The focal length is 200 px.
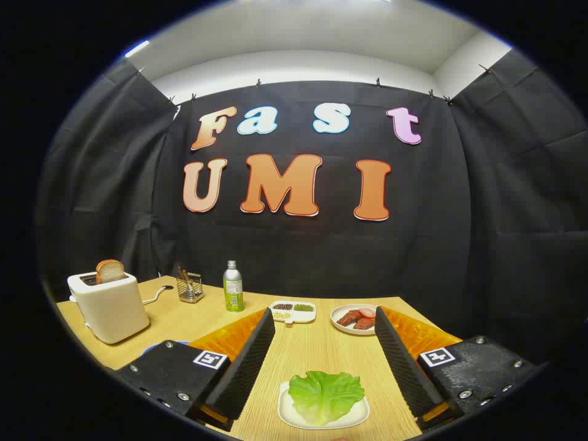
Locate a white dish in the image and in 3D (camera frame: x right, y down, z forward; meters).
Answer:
(293, 311), at (-0.013, 0.336, 0.591)

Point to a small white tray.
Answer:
(294,418)

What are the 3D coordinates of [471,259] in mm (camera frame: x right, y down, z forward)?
(792, 197, 626)

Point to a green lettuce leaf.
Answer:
(325, 394)

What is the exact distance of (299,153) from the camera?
2.885 feet

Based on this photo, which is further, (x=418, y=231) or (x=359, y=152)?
(x=359, y=152)

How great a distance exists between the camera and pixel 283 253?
0.871 metres

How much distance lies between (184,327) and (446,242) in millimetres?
1036

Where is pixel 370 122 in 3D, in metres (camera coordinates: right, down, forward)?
(0.348, -0.555, 0.820)

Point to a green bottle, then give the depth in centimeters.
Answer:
(233, 286), 59.1 centimeters

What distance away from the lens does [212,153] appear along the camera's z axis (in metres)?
1.000

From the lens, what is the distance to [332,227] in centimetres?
83.2

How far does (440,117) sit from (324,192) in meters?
0.816

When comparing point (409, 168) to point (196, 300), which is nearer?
point (196, 300)

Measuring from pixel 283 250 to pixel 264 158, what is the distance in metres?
0.500

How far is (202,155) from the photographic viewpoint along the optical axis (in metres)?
1.019

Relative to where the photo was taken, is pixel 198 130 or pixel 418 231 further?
pixel 198 130

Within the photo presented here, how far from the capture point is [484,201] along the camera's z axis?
1.891 feet

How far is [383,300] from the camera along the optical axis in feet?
2.260

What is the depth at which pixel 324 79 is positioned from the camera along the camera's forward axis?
91.7 centimetres

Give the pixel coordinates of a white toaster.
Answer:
(110, 306)

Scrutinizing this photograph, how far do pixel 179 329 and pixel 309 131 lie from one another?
1.021 metres
